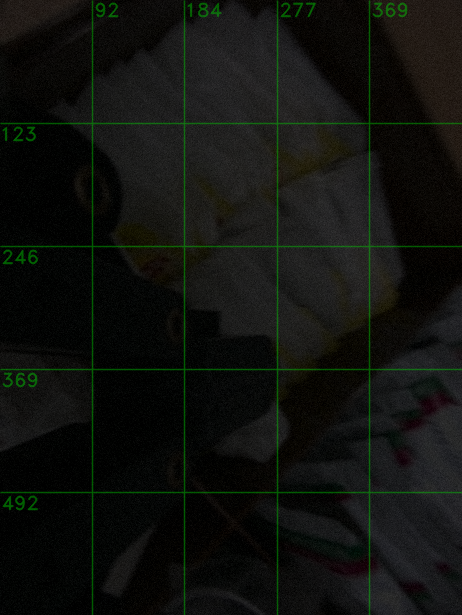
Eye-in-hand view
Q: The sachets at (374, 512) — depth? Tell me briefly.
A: The depth is 124 millimeters.
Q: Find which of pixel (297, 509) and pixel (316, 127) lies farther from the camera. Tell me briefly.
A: Pixel (316, 127).
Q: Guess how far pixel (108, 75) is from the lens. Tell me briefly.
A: I'd estimate 126 millimeters.
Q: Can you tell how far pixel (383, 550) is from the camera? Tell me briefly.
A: 127 millimeters or so.
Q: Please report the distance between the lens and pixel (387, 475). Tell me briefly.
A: I'd say 124 millimeters.
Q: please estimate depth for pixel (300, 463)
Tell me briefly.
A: Maybe 128 millimeters.
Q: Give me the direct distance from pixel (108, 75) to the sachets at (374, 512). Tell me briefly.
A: Roughly 153 millimeters in a straight line.
